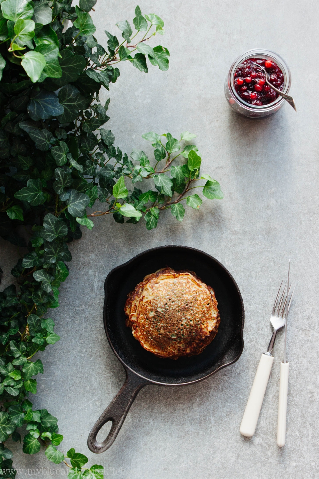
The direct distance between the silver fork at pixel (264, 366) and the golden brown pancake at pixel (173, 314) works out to 5.2 in.
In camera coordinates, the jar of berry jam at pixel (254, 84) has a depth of 23.6 in.
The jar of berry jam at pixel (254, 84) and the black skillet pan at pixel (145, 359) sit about 13.8 in from each other.
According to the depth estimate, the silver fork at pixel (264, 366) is 24.5 in from the camera.
